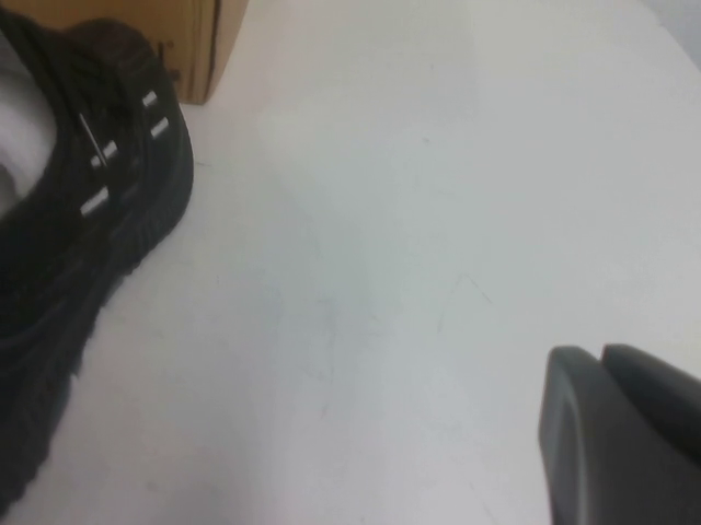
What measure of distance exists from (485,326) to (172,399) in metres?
0.14

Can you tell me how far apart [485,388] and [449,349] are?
0.077 feet

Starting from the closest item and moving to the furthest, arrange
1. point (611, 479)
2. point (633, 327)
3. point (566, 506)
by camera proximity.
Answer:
point (611, 479) → point (566, 506) → point (633, 327)

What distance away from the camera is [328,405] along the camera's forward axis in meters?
0.26

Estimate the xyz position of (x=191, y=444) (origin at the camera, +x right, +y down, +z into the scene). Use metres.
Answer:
(-0.053, 0.062, 0.233)

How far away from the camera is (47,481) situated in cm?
21.4

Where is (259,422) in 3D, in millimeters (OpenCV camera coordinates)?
(-30, 57, 245)

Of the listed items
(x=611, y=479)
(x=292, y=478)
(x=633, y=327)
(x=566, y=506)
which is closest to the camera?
(x=611, y=479)

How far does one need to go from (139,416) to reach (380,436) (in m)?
0.09

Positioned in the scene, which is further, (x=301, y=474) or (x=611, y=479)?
(x=301, y=474)

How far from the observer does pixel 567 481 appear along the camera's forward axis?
0.10 m

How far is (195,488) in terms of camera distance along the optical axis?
0.22 metres

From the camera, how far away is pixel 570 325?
0.32 m

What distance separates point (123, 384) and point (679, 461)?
20.6cm

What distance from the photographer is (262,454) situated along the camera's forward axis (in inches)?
9.29

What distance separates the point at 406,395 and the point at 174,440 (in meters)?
0.09

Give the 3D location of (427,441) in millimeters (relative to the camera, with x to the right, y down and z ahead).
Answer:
(33, 66, 253)

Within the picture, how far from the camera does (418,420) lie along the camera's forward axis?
0.26 metres

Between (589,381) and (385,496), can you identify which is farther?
(385,496)

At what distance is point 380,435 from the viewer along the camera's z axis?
0.25 meters

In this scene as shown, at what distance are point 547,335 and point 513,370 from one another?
0.03 meters

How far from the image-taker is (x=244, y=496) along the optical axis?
0.22 meters

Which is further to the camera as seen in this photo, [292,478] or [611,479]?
[292,478]
